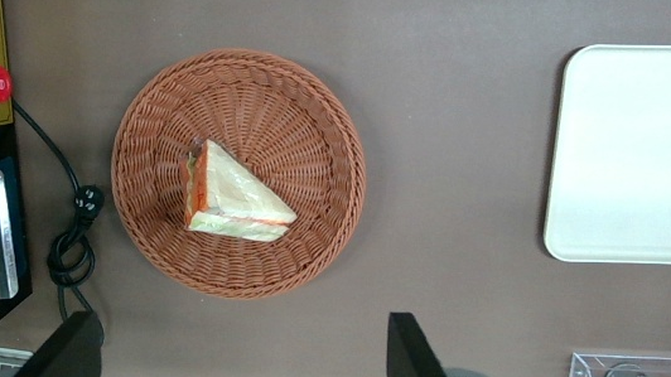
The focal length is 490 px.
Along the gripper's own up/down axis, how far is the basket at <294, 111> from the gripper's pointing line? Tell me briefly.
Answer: Just 0.043 m up.
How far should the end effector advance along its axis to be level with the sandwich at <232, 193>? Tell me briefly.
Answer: Approximately 0.357 m.
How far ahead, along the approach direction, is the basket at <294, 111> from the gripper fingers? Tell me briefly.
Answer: Around 0.427 m forward.
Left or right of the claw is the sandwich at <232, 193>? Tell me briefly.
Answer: Confirmed: left.
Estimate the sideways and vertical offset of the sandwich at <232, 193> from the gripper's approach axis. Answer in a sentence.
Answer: Shift 0.041 m left and 0.040 m down.
